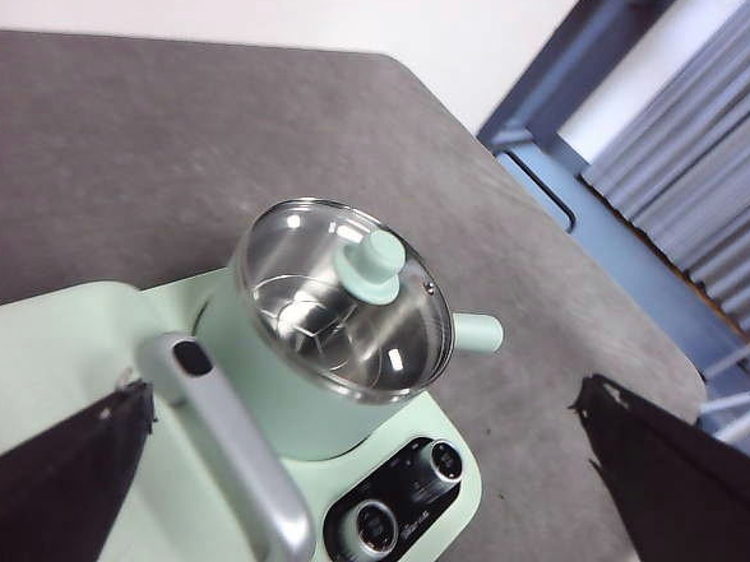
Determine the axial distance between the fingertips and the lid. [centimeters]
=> 24.9 centimetres.
